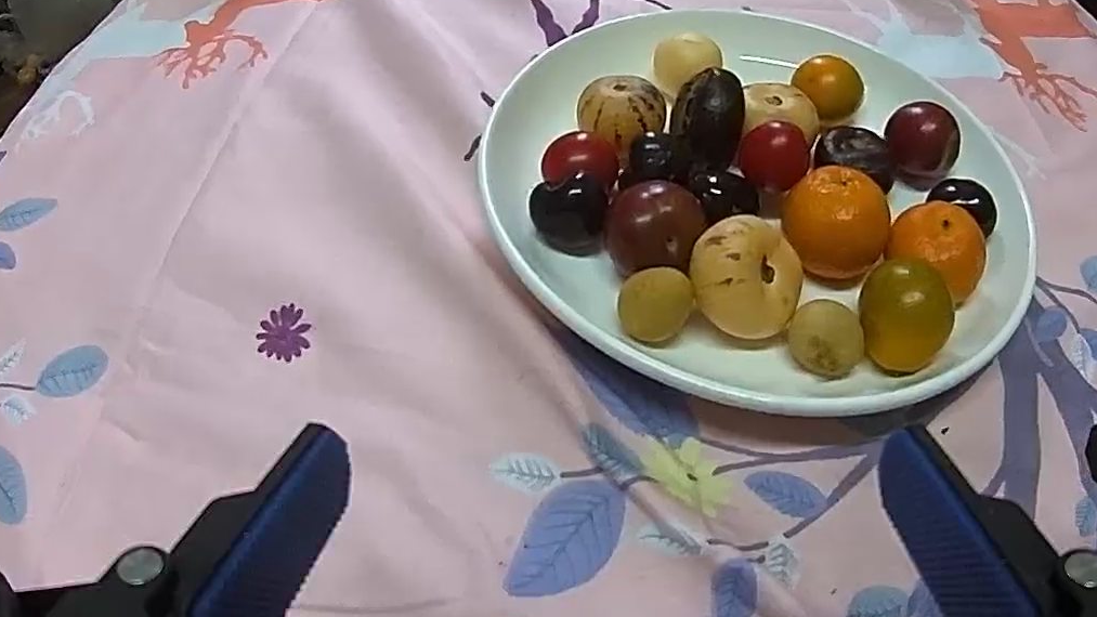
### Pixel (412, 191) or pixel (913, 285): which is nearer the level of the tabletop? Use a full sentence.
The one that's lower is pixel (412, 191).

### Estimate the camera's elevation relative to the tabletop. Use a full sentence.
The camera is 21.4 centimetres above the tabletop.

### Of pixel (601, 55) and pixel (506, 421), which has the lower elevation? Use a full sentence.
Of pixel (601, 55) and pixel (506, 421), pixel (506, 421) is lower.

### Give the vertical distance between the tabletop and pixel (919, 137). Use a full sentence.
Pixel (919, 137) is 3.2 centimetres above the tabletop.

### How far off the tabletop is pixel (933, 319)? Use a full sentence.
Relative to the tabletop, the height of pixel (933, 319) is 3.4 centimetres.

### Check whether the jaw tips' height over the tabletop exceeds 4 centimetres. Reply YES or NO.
YES

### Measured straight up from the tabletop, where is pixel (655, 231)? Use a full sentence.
Measured up from the tabletop, pixel (655, 231) is at 3.4 centimetres.

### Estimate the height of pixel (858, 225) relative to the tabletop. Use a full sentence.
Pixel (858, 225) is 3.4 centimetres above the tabletop.

